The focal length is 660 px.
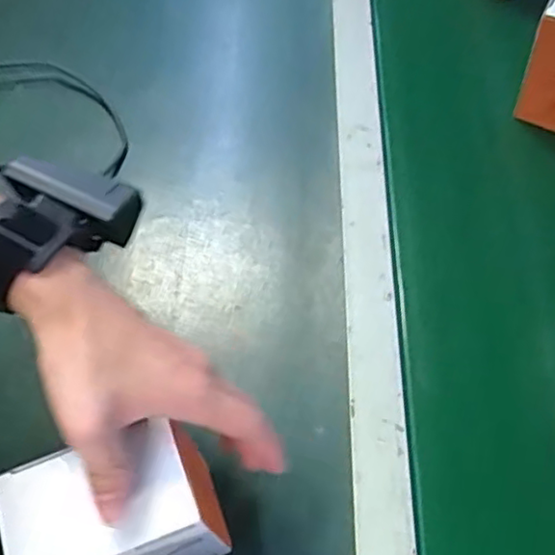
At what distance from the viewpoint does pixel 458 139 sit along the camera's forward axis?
2.421 ft

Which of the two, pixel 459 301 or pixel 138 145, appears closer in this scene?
pixel 459 301

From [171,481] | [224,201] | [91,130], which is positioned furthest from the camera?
[91,130]

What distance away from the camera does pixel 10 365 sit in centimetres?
50.9

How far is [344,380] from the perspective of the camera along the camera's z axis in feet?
1.555

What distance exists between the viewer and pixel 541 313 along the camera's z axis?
0.516 m

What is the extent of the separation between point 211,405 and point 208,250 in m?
0.230

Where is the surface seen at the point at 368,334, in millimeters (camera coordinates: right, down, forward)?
(70, 44, 499)

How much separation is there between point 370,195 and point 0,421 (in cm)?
34.6

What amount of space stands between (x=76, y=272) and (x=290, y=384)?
20.0 cm

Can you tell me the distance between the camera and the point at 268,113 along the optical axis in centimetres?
64.3

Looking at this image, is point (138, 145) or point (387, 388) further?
point (138, 145)

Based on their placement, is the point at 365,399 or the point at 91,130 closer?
the point at 365,399

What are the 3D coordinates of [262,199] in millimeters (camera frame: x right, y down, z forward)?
(-13, -67, 571)

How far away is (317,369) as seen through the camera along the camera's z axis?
0.481 metres

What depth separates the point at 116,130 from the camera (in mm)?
633

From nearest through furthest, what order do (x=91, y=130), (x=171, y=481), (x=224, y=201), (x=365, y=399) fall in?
1. (x=171, y=481)
2. (x=365, y=399)
3. (x=224, y=201)
4. (x=91, y=130)

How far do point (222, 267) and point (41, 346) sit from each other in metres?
0.243

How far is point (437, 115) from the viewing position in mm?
774

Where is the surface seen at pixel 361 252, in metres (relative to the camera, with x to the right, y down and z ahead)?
(0.069, -0.020, 0.534)

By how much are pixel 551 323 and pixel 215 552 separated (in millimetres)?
307

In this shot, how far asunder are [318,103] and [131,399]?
40.5 cm

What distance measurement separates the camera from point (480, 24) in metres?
0.711
